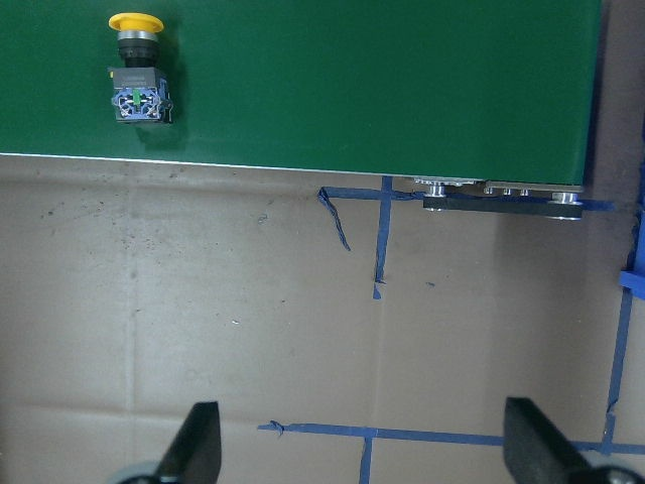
How far does the camera sit from the spot at (x=83, y=130)? [inches] Leave out the unit. 15.2
I need to know: is the spot at (x=467, y=319) nearer the camera than the spot at (x=281, y=32) is? no
What is the Euclidean distance between the spot at (x=281, y=32) and the spot at (x=83, y=130)? [inches] Leave out the unit. 7.2
Distance from the spot at (x=357, y=206) to the spot at (x=414, y=216)? [inches] Leave out the unit. 2.2
For the log: distance between the spot at (x=606, y=133) and the spot at (x=488, y=365)? [inches] Leave out the unit. 9.7
depth from camera for the spot at (x=606, y=133)
[inches] Leave out the unit. 17.1
